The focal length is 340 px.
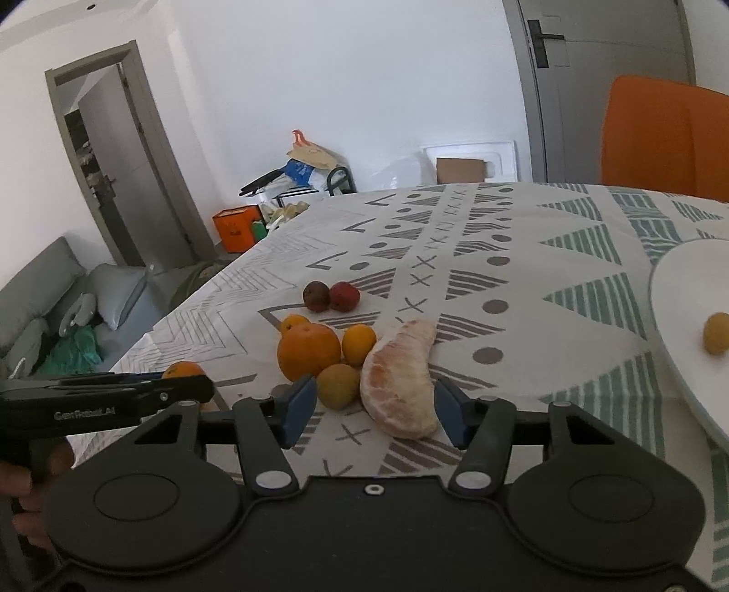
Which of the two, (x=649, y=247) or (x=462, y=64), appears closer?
(x=649, y=247)

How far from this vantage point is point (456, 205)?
39.1cm

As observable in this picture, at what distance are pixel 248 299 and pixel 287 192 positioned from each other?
1.70 metres

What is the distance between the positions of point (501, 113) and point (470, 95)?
16.5 cm

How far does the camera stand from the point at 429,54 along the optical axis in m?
1.26

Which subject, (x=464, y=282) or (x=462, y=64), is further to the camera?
(x=462, y=64)

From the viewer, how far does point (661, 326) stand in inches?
4.99

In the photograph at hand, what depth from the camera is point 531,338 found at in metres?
0.20

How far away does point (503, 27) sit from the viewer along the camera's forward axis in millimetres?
1036

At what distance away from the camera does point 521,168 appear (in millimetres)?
1428

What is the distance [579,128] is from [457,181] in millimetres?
667

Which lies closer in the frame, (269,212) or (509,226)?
(509,226)

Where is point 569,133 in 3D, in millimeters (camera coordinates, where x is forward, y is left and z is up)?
(1208, -874, 754)

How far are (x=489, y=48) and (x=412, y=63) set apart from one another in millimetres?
384

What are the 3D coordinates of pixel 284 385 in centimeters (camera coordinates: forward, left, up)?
(22.4, 6.2, -5.8)

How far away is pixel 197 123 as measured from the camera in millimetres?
2058

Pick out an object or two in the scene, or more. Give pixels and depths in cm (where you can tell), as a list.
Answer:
- smooth white plate (675, 318)
- peeled pomelo segment (397, 377): 18.5 cm
- small yellow-green fruit (337, 386): 18.7 cm

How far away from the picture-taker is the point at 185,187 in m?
2.25
